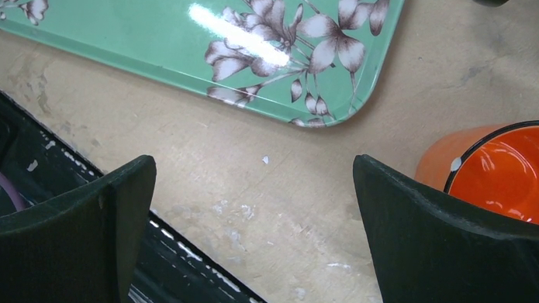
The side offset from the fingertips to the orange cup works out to 17.2 cm to the right.
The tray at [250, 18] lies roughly 16.1 cm from the fingertips.
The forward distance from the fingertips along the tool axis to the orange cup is 3.9 cm.
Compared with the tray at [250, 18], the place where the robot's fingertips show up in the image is lower.
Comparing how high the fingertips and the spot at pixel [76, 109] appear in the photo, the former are lower.
